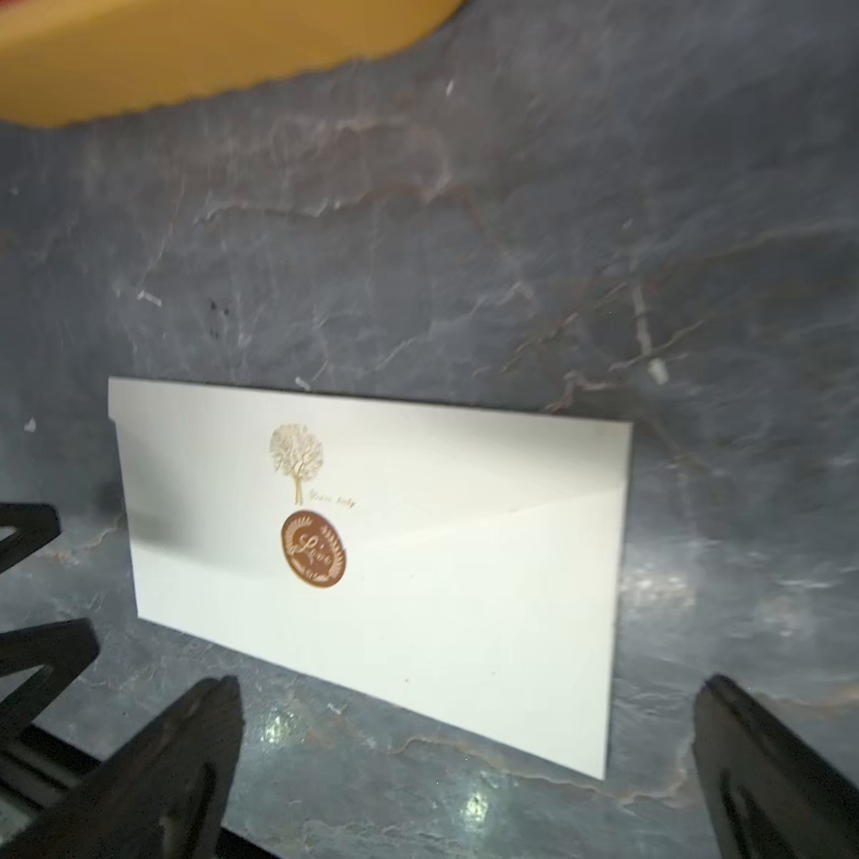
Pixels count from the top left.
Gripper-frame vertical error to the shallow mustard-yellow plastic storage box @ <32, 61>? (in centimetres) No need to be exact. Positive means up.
11

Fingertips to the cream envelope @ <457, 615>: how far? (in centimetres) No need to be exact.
7

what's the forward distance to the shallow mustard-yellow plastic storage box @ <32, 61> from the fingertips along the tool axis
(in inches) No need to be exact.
3

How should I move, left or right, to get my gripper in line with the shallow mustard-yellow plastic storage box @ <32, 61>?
left

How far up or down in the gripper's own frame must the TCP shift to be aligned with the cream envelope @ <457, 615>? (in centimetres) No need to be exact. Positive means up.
-4

